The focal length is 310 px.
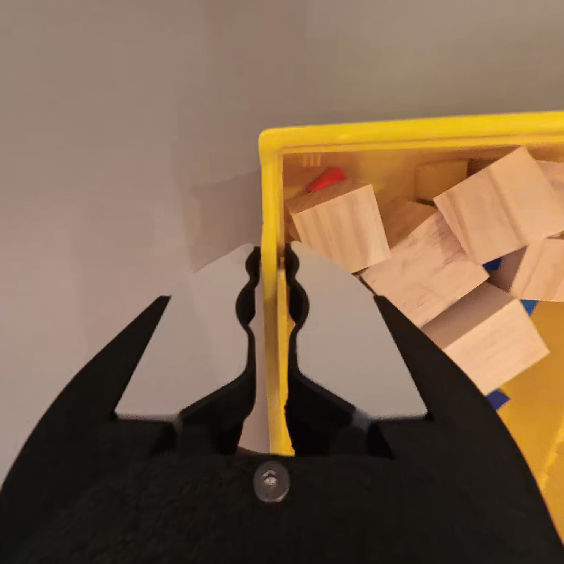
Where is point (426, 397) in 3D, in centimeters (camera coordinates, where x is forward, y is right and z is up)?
(6.8, 3.1, -2.5)

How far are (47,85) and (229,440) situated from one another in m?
0.28

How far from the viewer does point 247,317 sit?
0.331ft

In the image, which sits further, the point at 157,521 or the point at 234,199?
the point at 234,199

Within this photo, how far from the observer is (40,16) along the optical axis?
0.15 meters

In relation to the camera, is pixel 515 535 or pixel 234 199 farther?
pixel 234 199

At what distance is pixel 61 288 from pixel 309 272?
19.2 cm

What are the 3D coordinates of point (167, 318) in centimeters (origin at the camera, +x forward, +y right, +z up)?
(8.6, -3.2, -1.0)

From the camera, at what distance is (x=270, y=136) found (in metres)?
0.10

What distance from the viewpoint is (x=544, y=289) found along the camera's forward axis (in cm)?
18.7

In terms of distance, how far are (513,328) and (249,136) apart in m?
0.19

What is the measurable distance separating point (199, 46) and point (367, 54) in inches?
3.65

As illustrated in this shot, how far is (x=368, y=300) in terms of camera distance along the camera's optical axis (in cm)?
9.4

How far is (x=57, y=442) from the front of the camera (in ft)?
0.19

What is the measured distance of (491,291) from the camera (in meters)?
0.19

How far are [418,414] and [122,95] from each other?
20.5cm

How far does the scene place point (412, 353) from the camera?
7.8cm

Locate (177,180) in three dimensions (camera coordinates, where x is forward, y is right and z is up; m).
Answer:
(0.186, -0.065, 0.064)

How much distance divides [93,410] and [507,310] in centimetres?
20.3

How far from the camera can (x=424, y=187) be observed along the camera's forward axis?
0.18 m
